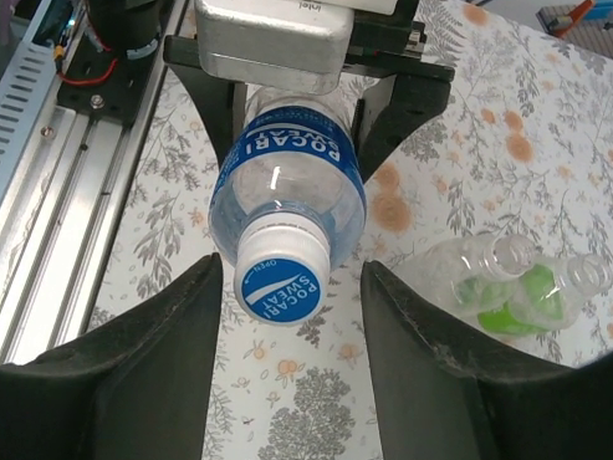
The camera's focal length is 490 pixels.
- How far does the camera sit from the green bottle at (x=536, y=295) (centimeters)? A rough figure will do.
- Approximately 38 centimeters
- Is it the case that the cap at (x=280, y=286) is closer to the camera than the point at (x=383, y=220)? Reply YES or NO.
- YES
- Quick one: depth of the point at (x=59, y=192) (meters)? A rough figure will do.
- Approximately 0.41 meters
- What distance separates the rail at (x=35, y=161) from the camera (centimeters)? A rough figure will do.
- Approximately 41 centimeters
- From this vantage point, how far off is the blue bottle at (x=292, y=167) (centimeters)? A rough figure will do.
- Approximately 17 centimeters
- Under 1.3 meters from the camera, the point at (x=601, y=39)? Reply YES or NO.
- YES
